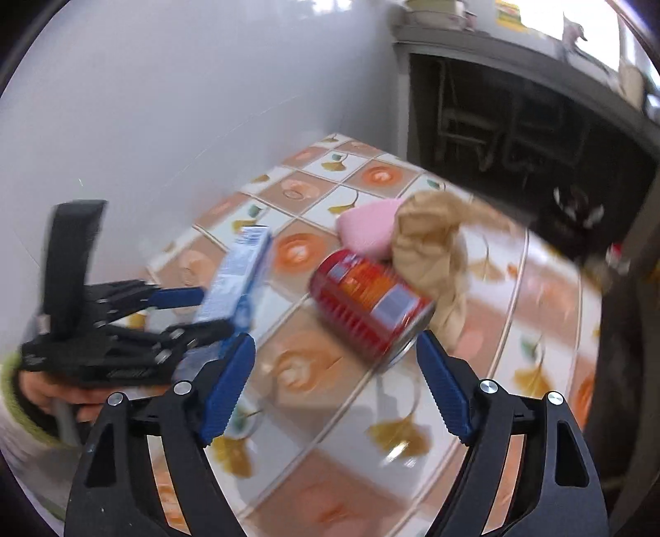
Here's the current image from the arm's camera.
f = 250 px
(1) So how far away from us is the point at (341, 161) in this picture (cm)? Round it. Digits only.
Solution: 44
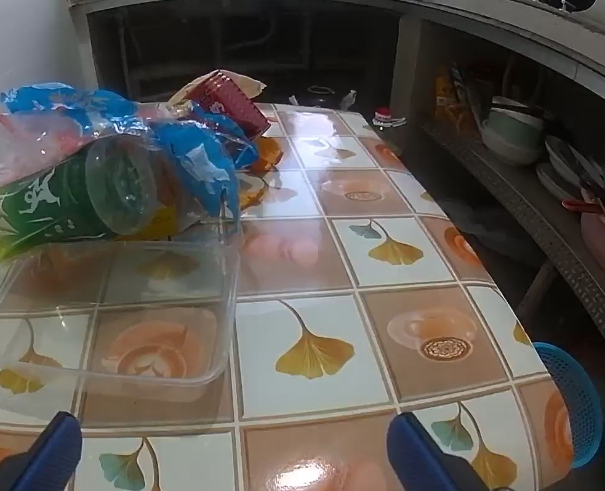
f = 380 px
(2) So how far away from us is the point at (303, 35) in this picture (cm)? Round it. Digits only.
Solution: 131
